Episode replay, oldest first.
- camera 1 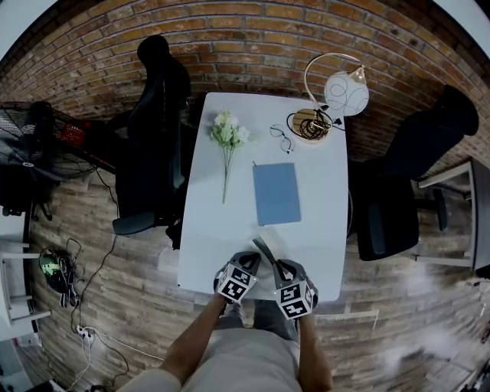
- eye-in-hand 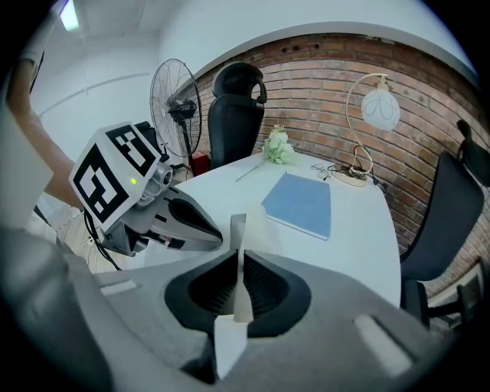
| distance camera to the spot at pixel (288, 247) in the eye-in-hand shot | 176 mm |
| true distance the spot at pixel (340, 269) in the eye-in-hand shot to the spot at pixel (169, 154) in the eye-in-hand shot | 2969 mm |
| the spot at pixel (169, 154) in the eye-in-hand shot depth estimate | 2266 mm |
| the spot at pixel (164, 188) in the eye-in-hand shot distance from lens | 134 mm |
